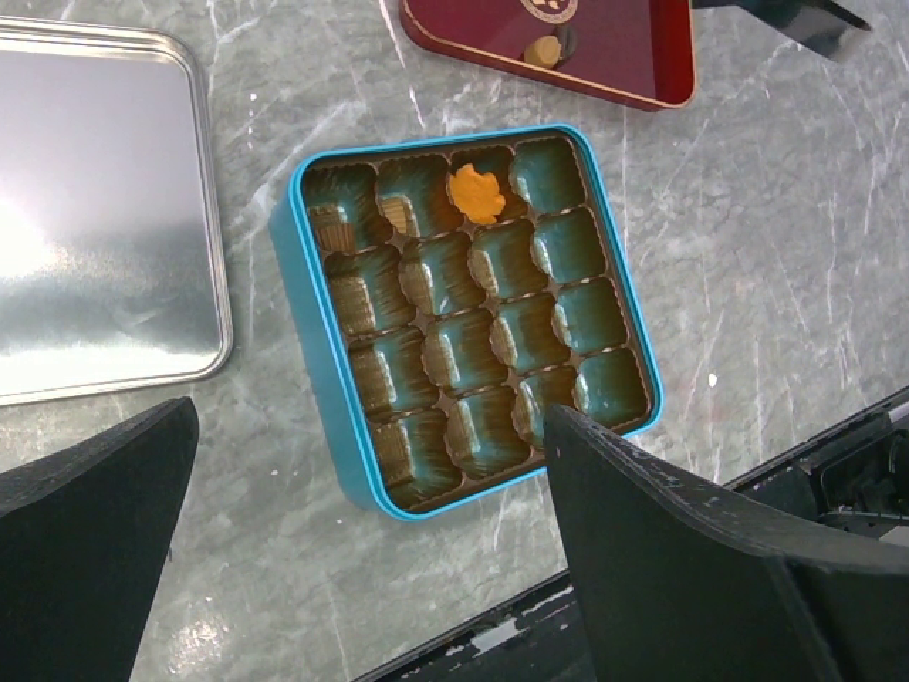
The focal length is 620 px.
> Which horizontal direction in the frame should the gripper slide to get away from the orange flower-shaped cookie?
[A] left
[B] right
A
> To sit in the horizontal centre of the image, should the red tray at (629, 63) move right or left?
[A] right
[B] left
B
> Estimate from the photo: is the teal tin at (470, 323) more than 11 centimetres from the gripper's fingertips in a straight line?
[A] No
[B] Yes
B
